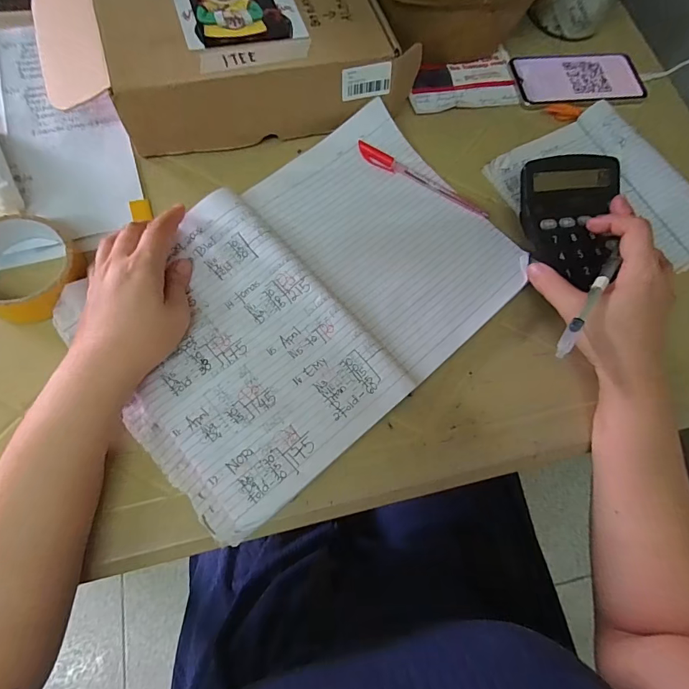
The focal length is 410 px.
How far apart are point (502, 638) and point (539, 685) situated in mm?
38

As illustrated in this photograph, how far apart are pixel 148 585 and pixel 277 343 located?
817 mm

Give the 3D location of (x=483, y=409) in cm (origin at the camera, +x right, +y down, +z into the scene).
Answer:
(12.1, 5.7, 35.7)

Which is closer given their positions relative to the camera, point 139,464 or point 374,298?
point 139,464

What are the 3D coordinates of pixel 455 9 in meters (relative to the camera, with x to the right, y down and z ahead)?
(0.112, -0.335, 0.410)

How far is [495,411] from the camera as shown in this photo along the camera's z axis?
14.06 inches

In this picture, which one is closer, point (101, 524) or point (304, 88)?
point (101, 524)

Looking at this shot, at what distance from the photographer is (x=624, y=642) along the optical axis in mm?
319

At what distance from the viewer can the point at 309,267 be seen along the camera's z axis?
38.1 cm

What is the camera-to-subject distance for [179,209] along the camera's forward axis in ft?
1.16

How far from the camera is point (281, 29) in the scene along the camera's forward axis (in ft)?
1.27

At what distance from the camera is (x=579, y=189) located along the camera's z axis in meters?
0.41

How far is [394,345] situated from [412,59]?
29.8cm

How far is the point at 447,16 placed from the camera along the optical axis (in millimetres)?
419

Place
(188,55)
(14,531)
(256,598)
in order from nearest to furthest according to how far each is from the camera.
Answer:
(14,531) → (188,55) → (256,598)

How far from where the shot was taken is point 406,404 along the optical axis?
1.157ft

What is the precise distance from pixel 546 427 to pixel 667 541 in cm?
11.3

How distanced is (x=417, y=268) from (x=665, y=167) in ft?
0.95

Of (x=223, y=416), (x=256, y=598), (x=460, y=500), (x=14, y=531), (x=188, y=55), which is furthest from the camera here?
(x=460, y=500)

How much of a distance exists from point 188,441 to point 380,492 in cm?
15.7

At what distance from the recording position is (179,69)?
1.169 feet

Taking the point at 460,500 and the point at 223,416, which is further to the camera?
the point at 460,500

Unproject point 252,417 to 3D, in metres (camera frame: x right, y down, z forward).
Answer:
(-0.073, 0.058, 0.325)
